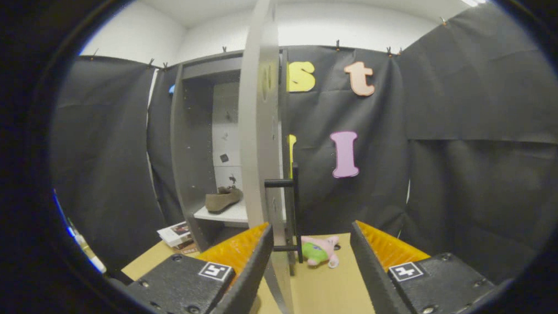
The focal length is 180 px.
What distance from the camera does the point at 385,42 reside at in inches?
35.13

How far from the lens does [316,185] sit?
1069 mm

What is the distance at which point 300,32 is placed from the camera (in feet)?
3.356

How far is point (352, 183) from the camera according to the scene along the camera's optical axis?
1.026 meters

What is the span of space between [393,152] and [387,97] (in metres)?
0.418

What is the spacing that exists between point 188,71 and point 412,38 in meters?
1.674

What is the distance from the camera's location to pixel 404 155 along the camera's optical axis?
0.914m

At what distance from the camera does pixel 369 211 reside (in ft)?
3.337

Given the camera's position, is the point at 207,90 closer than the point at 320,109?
Yes

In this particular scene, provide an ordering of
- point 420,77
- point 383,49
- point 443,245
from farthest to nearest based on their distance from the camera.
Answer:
point 383,49 → point 420,77 → point 443,245

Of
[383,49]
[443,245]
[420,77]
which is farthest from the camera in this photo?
[383,49]

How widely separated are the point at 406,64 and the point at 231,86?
109.9cm

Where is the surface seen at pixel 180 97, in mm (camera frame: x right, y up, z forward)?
(-367, 238, 532)

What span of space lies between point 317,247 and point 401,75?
1.303 meters

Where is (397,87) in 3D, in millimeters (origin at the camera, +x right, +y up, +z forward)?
(770, 547, 897)

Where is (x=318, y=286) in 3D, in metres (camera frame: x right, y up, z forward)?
(0.123, -0.593, 0.503)

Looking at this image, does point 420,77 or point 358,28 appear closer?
point 420,77

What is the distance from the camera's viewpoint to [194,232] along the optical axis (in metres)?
0.579

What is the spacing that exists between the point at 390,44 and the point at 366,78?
1.635 feet

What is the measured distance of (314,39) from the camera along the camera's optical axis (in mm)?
1006

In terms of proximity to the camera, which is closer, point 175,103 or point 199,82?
point 175,103

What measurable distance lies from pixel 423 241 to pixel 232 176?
1.175 metres

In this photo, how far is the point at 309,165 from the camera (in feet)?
3.487
